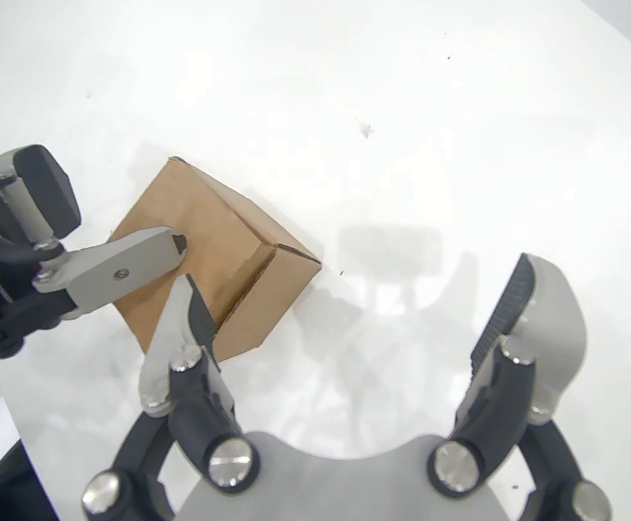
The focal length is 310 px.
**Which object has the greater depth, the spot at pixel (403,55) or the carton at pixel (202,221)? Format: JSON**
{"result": "spot at pixel (403,55)"}

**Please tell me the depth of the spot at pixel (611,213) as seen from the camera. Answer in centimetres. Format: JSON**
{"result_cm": 16.9}

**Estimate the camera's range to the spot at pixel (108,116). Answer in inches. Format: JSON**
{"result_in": 11.3}

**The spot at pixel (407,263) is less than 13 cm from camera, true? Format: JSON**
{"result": false}

